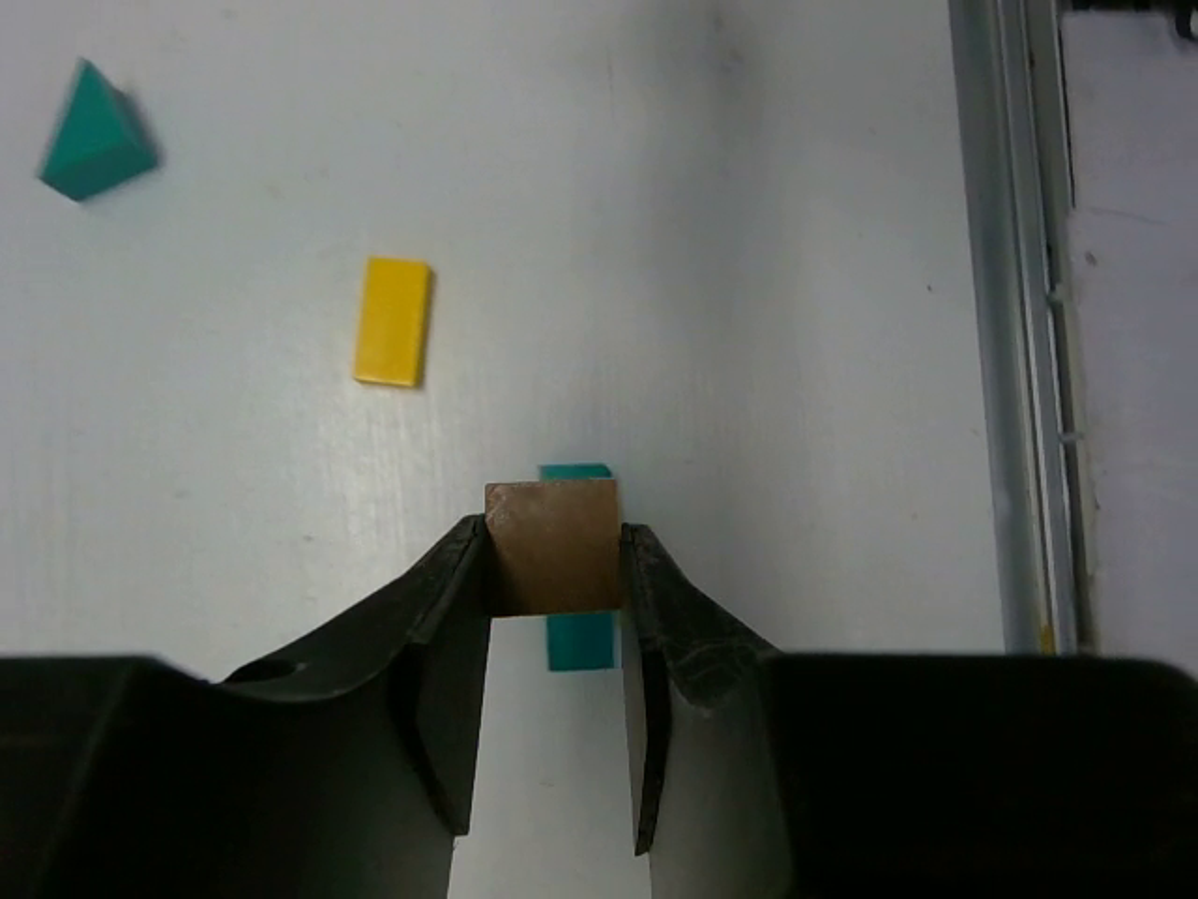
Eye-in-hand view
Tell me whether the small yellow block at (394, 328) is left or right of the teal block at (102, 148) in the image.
Right

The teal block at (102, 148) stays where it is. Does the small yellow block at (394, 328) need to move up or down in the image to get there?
Up

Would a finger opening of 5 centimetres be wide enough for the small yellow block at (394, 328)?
Yes

